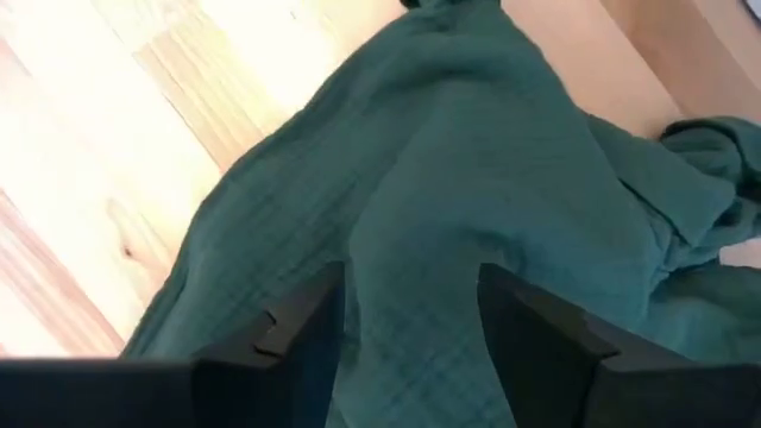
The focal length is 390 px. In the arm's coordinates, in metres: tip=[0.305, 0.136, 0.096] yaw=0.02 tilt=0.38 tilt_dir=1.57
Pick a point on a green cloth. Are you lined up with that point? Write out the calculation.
Green cloth: at (416, 238)
Spot straight below the gripper: (407, 266)
Offset right in the image: about 0.003 m
Offset up in the image: about 0.010 m
Image right, in the arm's axes = (cos(yaw), sin(yaw)) = (cos(0.02), sin(0.02)) = (1.000, 0.020)
Image up, in the arm's axes = (-sin(yaw), cos(yaw)) = (-0.020, 1.000)
Move = offset right * image right + offset up * image up = 0.003 * (1.000, 0.020) + 0.010 * (-0.020, 1.000) = (0.003, 0.010) m
New position = tip + move = (0.305, 0.136) + (0.003, 0.010) = (0.308, 0.146) m
Distance to move = sqrt(0.003^2 + 0.010^2) = 0.010 m
Lined up (within 0.02 m)? 0.010 < 0.02, so yes
